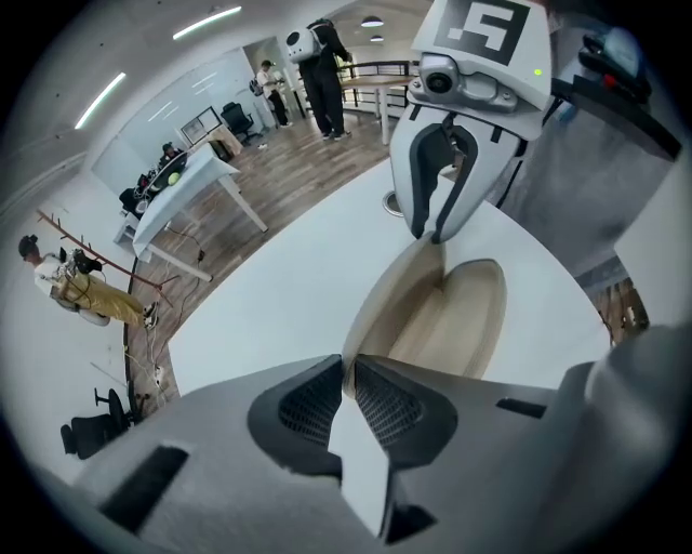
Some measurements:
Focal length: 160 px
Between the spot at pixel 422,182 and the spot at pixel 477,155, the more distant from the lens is the spot at pixel 422,182.
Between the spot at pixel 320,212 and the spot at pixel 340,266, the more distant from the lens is the spot at pixel 320,212.
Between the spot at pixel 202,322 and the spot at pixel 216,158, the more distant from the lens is the spot at pixel 216,158.
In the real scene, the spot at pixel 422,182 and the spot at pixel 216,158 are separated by fifty inches, point to point.
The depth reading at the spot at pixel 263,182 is seventy-three inches.
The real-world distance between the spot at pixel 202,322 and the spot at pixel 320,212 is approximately eleven inches.
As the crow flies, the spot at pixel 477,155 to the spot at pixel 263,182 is ninety-six inches.
